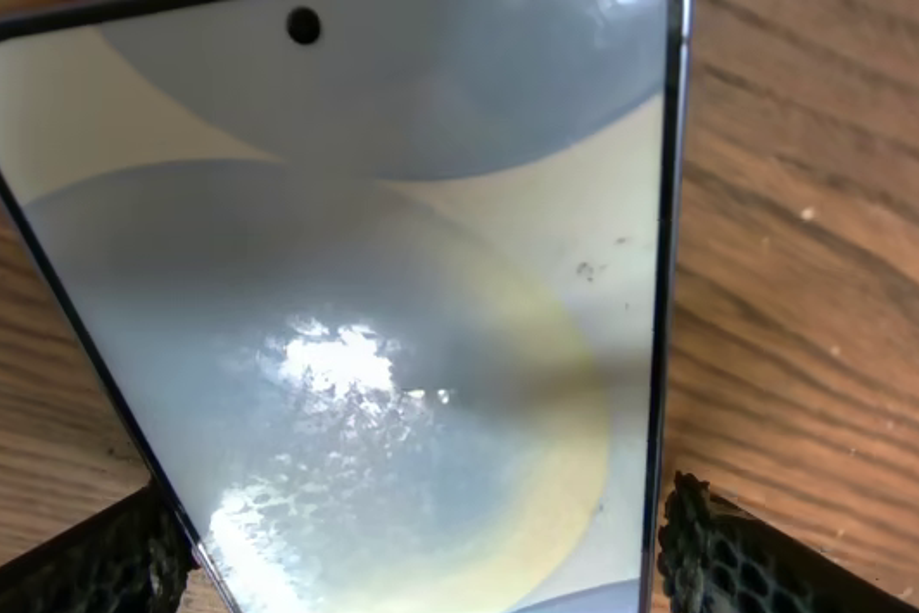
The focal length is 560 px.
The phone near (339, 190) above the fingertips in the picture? Yes.
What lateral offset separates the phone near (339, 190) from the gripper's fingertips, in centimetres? Something like 1 cm left.
